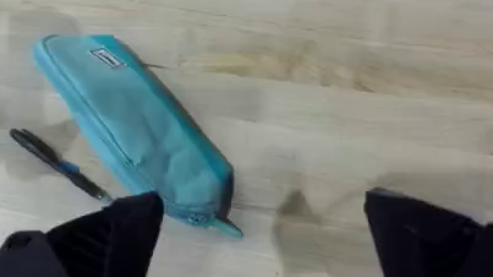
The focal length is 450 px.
- Report the longest visible dimension of the bag. No need to be exact. Spell it out.
- twenty-five centimetres
